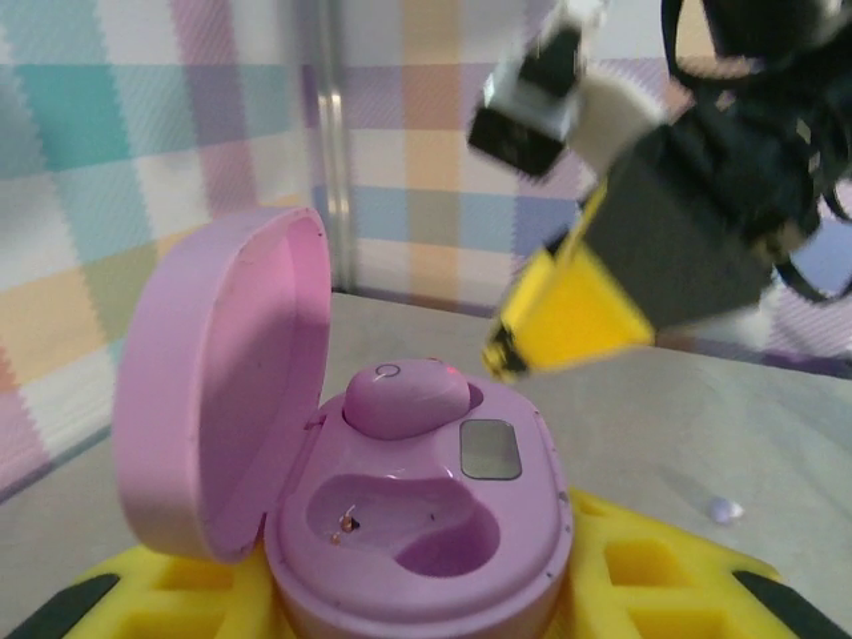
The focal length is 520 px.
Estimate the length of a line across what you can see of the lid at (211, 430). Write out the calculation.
Real size ≈ 4.1 cm
Edges: (192, 554), (246, 212)
Size in pixels = √((246 − 192)² + (554 − 212)²) = 346 px
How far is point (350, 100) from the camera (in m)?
0.804
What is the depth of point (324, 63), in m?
0.766
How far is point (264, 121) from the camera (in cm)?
70.6
